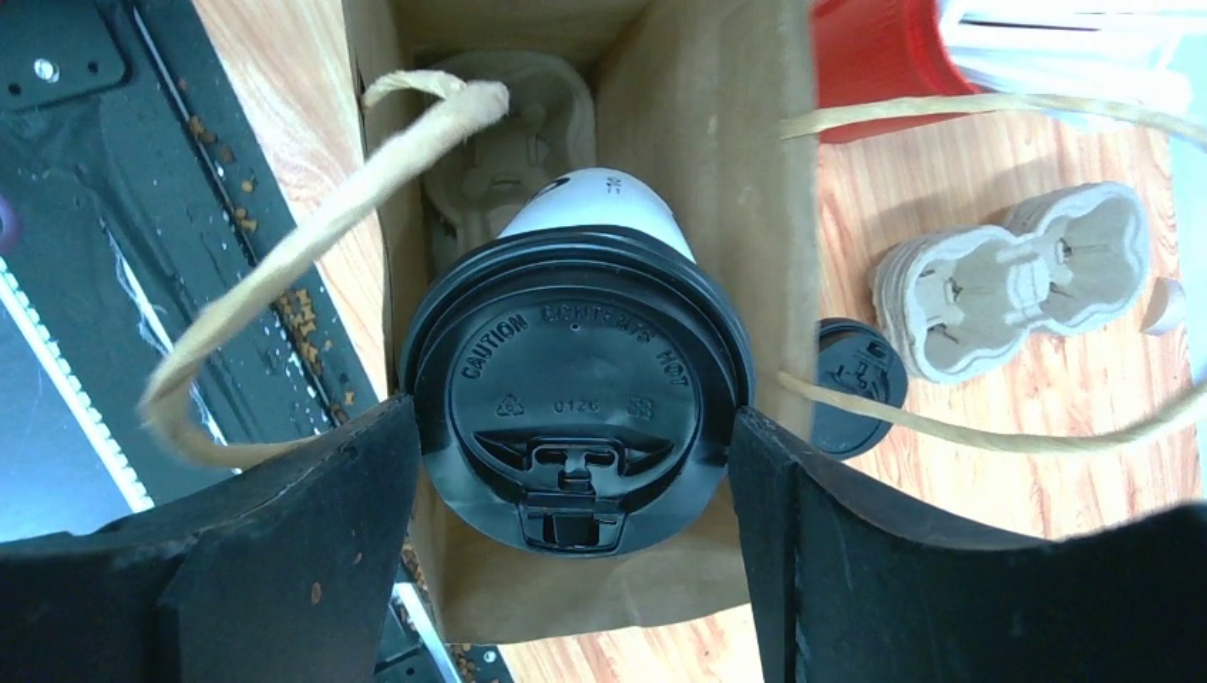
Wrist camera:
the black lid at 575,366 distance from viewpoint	0.136 meters
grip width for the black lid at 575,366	0.078 meters
